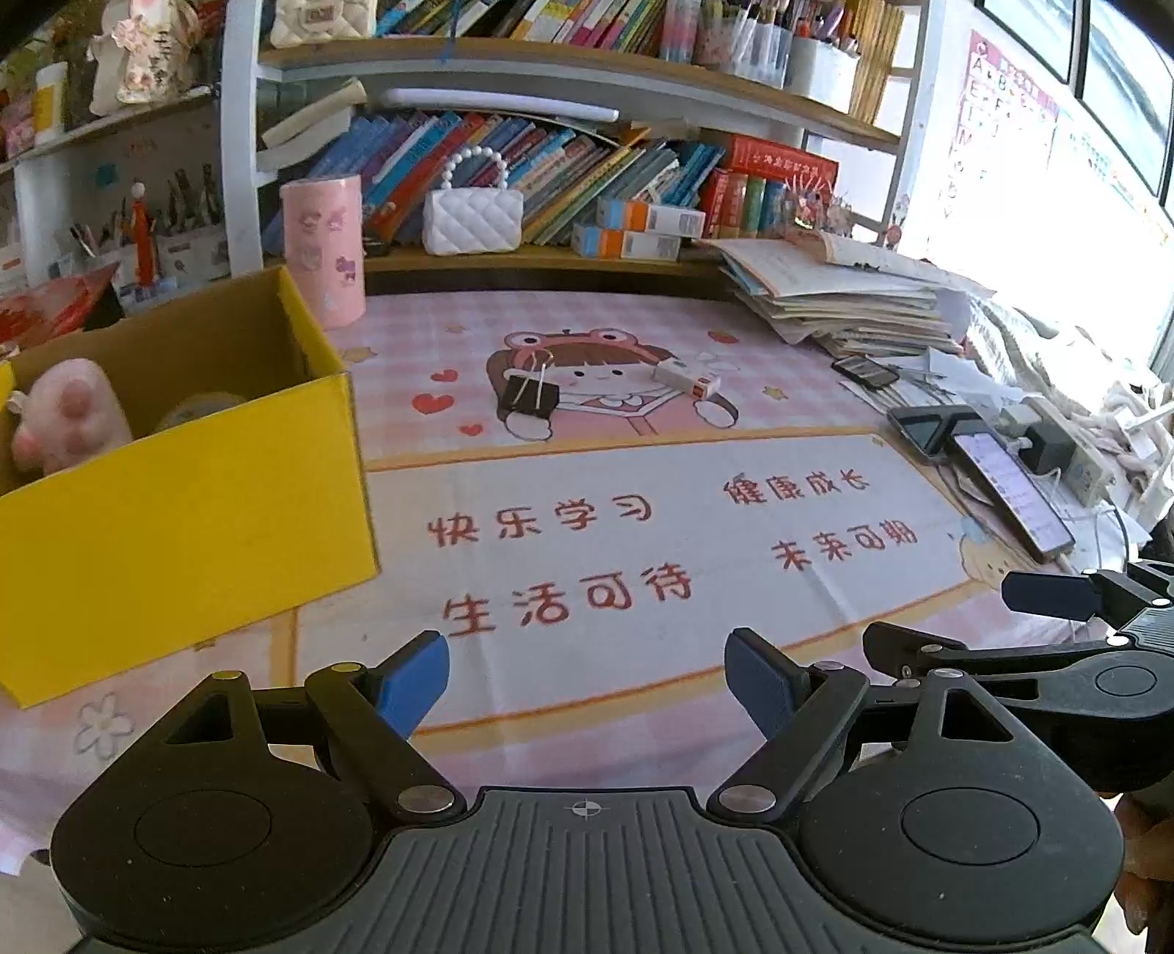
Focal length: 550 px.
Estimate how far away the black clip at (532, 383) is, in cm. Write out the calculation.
Actual size ~ 4.0 cm
Endpoints: (513, 375), (560, 396)
Size in the image = sqrt((560 - 513)**2 + (396 - 375)**2) = 51 px
Distance from the camera = focal length * actual size / size in the image = 550 * 4.0 / 51 = 43.1 cm
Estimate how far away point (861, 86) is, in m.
0.594
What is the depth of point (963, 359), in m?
0.626
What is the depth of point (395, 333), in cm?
51.2
